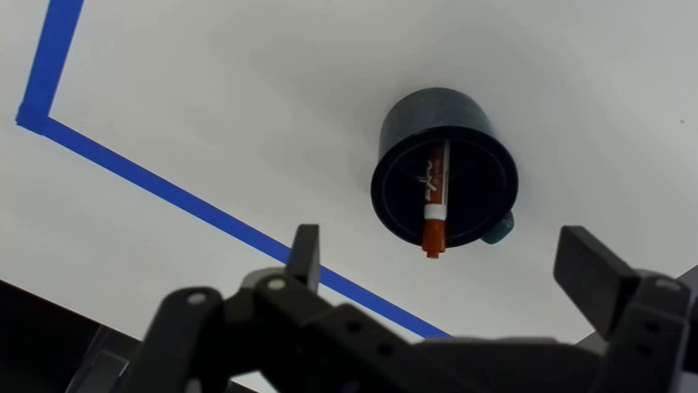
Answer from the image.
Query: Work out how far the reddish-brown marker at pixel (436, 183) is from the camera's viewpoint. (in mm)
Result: 320 millimetres.
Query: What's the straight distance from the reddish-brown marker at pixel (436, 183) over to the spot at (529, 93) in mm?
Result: 118 millimetres.
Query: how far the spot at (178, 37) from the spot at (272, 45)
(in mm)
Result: 78 millimetres.
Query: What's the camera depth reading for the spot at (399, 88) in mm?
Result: 366 millimetres.
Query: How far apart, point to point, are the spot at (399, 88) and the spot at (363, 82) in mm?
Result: 30 millimetres.
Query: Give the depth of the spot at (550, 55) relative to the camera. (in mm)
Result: 340 millimetres.
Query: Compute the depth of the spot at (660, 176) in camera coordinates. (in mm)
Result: 386 millimetres.
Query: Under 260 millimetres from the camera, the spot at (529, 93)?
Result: No.
